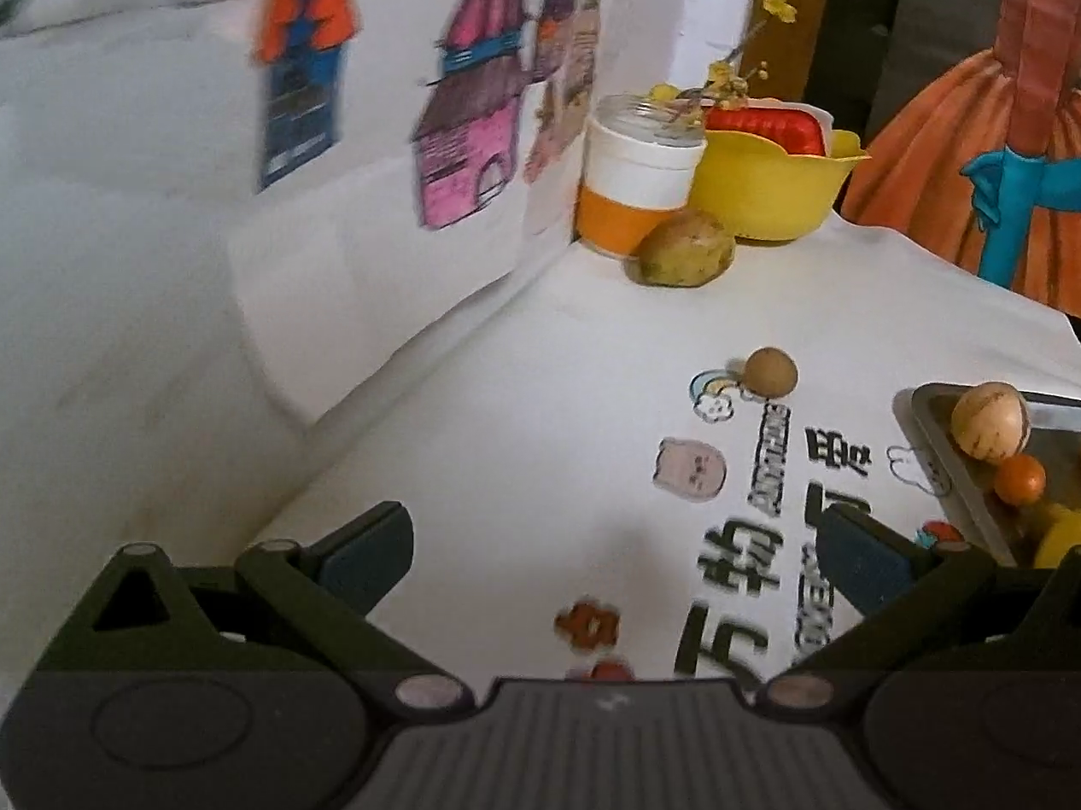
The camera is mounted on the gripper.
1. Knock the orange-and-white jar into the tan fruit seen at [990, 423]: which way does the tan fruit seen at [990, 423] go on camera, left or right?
right
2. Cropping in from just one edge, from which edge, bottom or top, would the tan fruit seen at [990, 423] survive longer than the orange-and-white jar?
top
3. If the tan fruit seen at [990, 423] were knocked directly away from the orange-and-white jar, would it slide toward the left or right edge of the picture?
right
